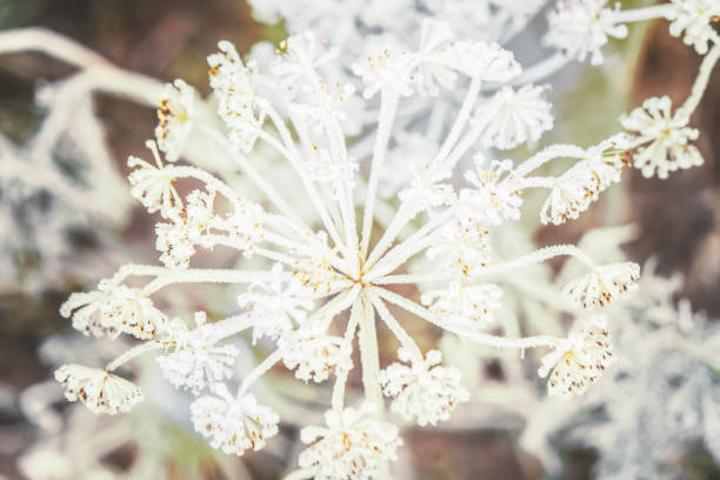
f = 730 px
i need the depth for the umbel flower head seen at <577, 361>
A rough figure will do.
~12 cm
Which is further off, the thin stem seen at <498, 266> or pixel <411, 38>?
pixel <411, 38>
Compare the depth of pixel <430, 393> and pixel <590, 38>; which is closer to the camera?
pixel <430, 393>
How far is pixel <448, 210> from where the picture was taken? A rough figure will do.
~12 cm
